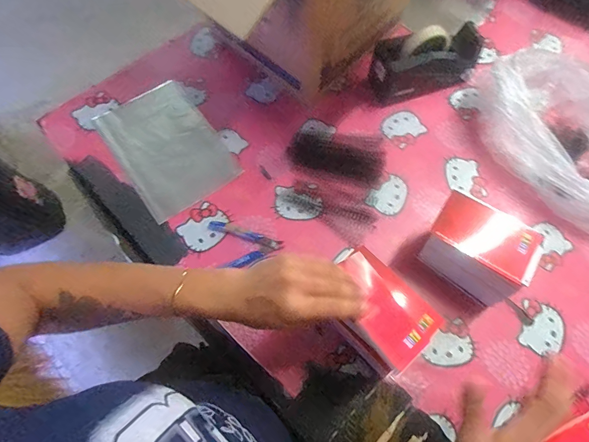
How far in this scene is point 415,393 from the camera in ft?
1.717

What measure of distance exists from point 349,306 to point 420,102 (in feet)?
1.672

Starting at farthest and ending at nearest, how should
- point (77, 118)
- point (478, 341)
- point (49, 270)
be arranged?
point (77, 118), point (478, 341), point (49, 270)

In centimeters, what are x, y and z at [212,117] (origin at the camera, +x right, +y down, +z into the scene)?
(-15.5, -19.6, 71.6)

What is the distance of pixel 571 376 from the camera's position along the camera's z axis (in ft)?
1.723

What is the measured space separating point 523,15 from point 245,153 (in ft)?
2.369

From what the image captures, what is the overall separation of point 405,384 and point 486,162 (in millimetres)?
420

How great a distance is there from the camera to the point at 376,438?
506mm

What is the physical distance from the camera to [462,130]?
696mm

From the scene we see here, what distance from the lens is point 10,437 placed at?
283 mm

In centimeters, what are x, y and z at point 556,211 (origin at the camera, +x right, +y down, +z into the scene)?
(45.6, -1.7, 61.6)

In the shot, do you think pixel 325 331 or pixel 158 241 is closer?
pixel 325 331

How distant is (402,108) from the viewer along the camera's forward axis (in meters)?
0.708

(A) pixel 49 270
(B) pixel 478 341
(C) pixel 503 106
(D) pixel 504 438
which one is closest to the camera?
(D) pixel 504 438

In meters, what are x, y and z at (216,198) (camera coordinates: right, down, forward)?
(-0.132, -0.038, 0.645)

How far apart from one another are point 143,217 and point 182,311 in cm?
30.5

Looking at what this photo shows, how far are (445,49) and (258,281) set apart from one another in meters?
0.557

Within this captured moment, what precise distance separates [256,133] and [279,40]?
0.541 ft

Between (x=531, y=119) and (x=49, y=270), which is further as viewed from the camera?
(x=531, y=119)

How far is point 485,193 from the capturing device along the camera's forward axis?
2.120ft

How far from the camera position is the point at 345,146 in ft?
2.233

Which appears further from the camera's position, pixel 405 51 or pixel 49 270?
pixel 405 51

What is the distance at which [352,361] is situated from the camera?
1.779 feet
